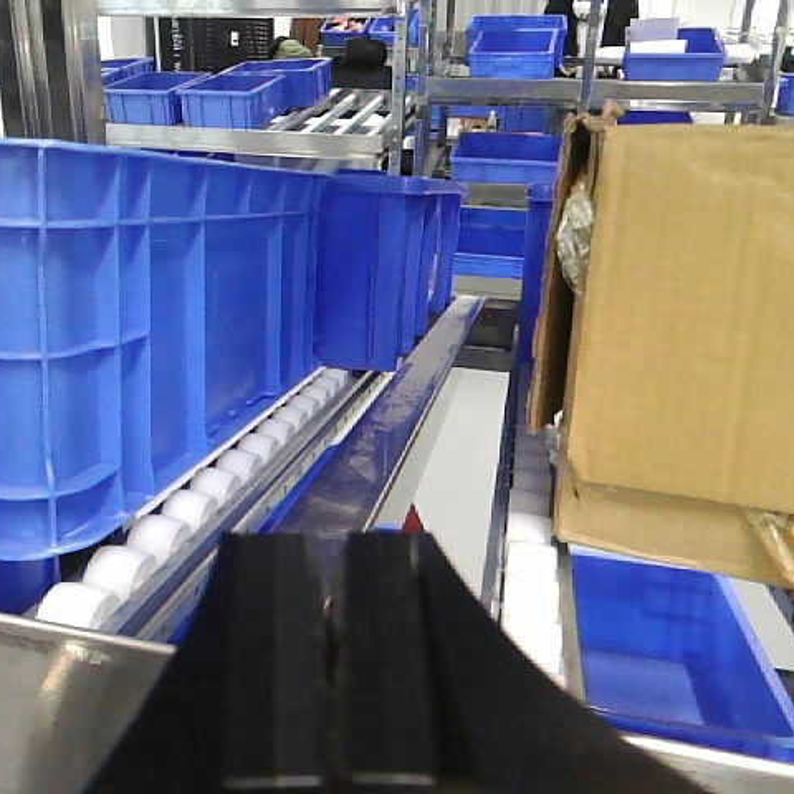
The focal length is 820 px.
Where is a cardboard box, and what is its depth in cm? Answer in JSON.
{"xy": [707, 316], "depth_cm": 38.7}
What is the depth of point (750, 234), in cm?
37.8
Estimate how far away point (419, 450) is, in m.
0.55
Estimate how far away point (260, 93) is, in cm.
316.2
